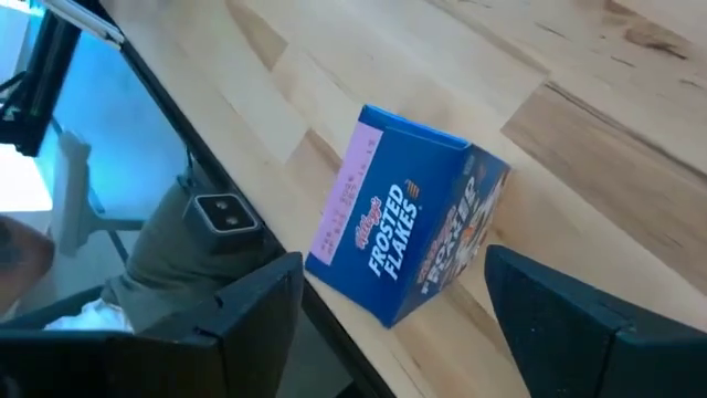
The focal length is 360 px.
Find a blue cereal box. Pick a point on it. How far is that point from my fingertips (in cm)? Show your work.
Where the fingertips would meet: pixel (395, 259), depth: about 10.9 cm
Blue cereal box: pixel (415, 191), depth: about 12.0 cm
Forward = object depth - fingertip depth = 12.0 - 10.9 = 1.1 cm
Right of the fingertips: about 0.8 cm
Down from the fingertips: about -2.1 cm
Straight-line distance = sqrt(forward^2 + right^2 + down^2) = sqrt(1.1^2 + 0.8^2 + (-2.1)^2) = 2.5 cm
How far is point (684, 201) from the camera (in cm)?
17.7
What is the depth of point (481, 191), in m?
0.157
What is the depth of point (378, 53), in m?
0.264
